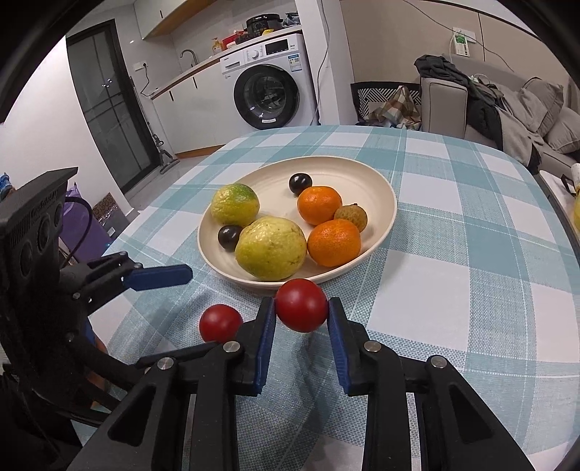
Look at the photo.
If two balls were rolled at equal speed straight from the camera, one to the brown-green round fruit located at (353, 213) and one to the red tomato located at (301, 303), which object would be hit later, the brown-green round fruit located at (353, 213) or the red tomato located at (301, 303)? the brown-green round fruit
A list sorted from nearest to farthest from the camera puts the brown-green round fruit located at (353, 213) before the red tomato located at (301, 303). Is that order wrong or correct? wrong
